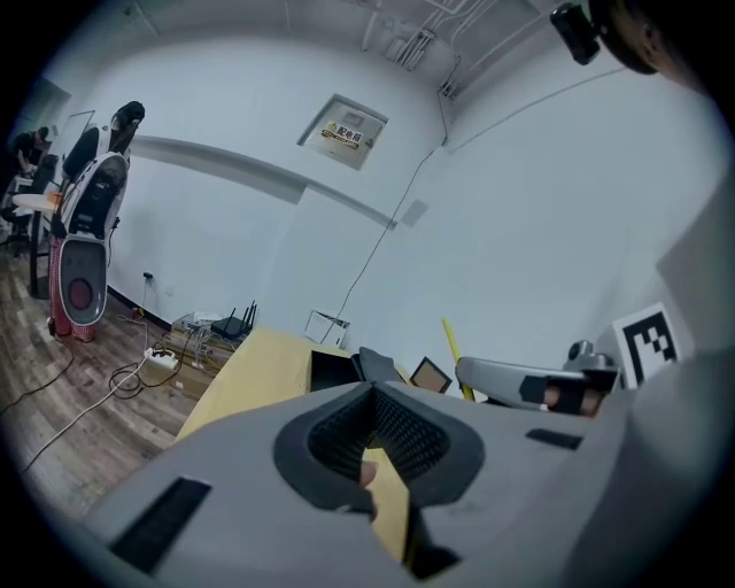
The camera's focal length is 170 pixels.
**Question:** From the box at <334, 369>, how far is the surface at <227, 287> in m? Number only.
**Answer:** 1.106

**Question:** Determine whether the surface at <232, 362> is positioned farther from the camera than the box at <334, 369>. Yes or no?
**Answer:** no

**Question:** Give me the depth of the surface at <276, 383>. Measure in m. Number only.
**Answer:** 0.341

